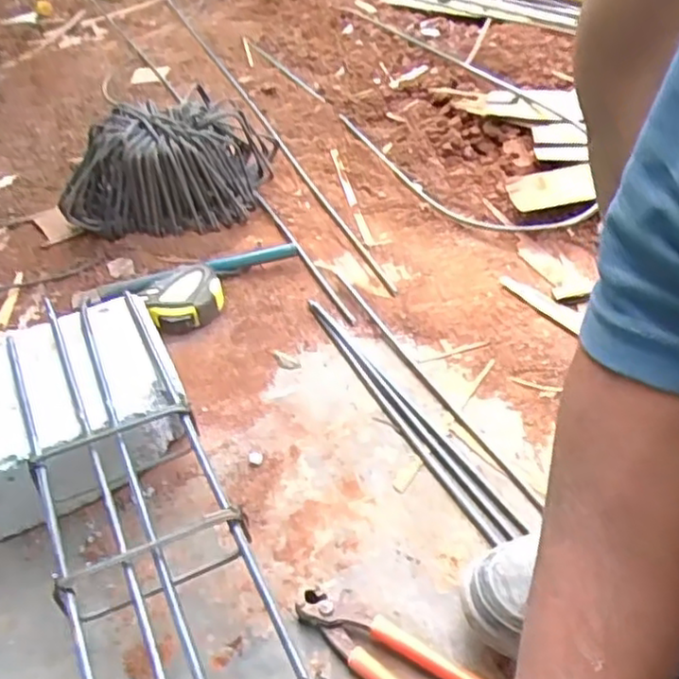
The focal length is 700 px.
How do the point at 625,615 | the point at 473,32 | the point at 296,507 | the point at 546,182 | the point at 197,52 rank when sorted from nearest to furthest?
the point at 625,615, the point at 296,507, the point at 546,182, the point at 473,32, the point at 197,52

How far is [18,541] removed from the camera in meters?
0.691

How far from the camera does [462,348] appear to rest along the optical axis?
839 mm

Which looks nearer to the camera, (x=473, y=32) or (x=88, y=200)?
(x=88, y=200)

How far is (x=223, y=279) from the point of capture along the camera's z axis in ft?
3.178

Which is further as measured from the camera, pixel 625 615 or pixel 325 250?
pixel 325 250

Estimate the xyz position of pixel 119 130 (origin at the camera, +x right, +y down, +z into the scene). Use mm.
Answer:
(-327, -311, 1036)

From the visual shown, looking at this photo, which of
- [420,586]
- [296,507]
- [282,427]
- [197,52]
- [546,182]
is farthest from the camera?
[197,52]

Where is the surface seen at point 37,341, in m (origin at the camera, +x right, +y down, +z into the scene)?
(-0.336, 0.003, 0.776)

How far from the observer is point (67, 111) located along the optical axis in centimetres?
151.9

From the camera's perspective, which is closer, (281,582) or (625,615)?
(625,615)

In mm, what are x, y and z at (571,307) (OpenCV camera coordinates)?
(289, -39, 867)

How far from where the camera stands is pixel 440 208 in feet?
3.461

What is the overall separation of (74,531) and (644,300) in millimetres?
590

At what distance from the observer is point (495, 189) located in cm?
107.4

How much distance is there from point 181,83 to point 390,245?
78.8 cm

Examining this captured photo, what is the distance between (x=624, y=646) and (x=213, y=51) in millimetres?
1638

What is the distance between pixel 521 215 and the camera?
0.992 m

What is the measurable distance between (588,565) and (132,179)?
0.878m

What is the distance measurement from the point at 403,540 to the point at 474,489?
8.9 cm

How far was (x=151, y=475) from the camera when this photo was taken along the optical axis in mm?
730

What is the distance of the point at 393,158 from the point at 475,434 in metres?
0.598

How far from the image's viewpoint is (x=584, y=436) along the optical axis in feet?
1.058
